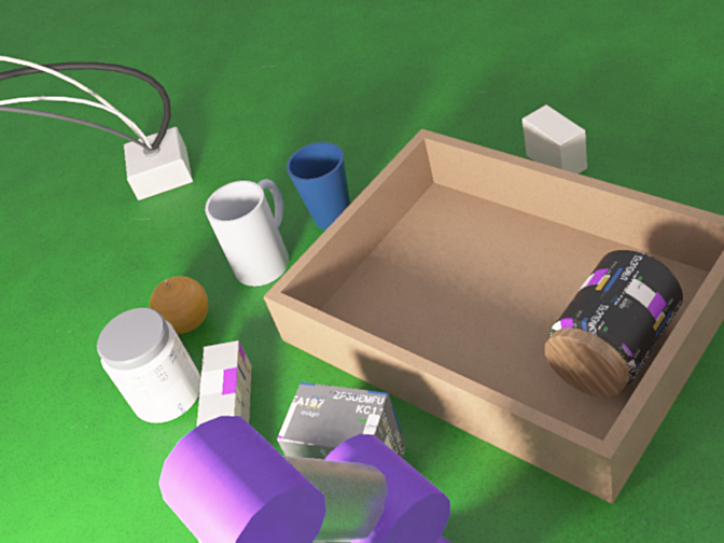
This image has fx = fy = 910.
Q: Could you tell me how far apart the mug seen at (x=250, y=233) and the jar seen at (x=613, y=322) really are, in centimetres?
A: 41.9 centimetres
Q: Need depth of the mug seen at (x=250, y=233) from the camera. I need it in centimetres.
A: 103.7 centimetres
Q: Is the surface at (x=493, y=71) more remote from the camera than the jar seen at (x=613, y=322)?
A: yes
